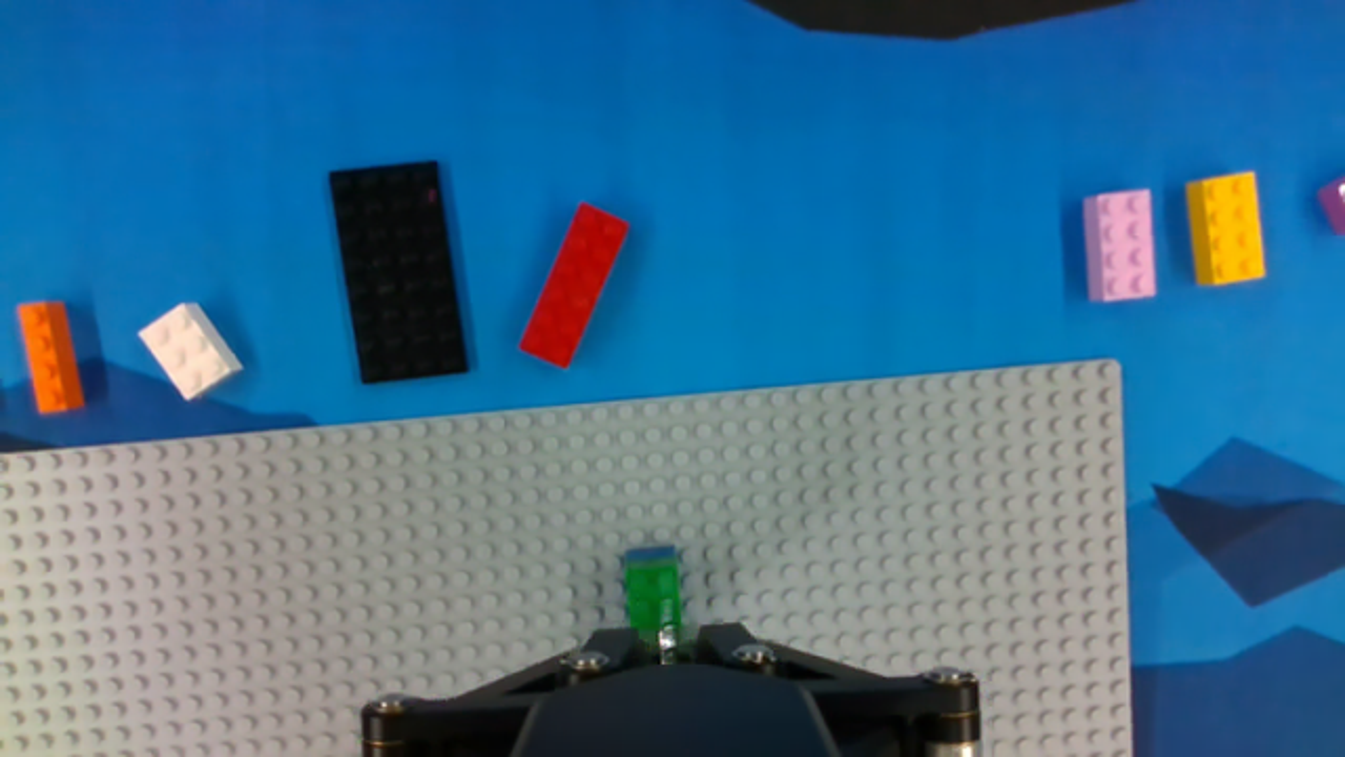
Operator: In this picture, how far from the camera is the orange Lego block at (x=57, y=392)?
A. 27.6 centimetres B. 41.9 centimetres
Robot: A
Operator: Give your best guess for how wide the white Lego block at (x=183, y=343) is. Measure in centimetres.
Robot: 1.8 centimetres
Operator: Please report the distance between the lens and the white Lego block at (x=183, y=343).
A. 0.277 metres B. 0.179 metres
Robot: A
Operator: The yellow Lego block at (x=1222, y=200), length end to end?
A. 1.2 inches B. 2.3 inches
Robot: A
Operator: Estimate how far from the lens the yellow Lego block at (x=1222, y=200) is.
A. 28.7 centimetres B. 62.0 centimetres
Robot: A
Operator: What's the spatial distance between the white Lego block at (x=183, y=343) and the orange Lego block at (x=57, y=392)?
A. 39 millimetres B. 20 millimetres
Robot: A
